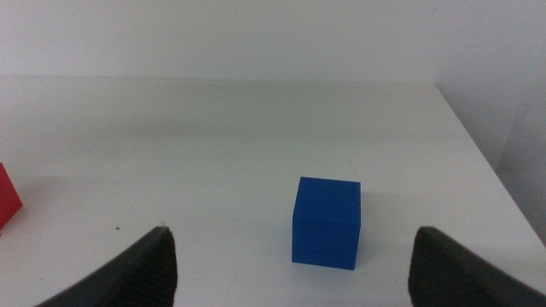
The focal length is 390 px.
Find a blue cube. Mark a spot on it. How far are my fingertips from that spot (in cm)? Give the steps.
Where the fingertips would meet: pixel (294, 255), depth: about 11.9 cm
Blue cube: pixel (327, 223), depth: about 27.9 cm
Forward = object depth - fingertip depth = 27.9 - 11.9 = 16.0 cm
Right of the fingertips: about 3.2 cm
Down from the fingertips: about 1.9 cm
Total distance = sqrt(forward^2 + right^2 + down^2) = sqrt(16.0^2 + 3.2^2 + 1.9^2) = 16.4 cm
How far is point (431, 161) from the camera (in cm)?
43.8
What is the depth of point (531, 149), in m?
0.597
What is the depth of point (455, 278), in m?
0.093
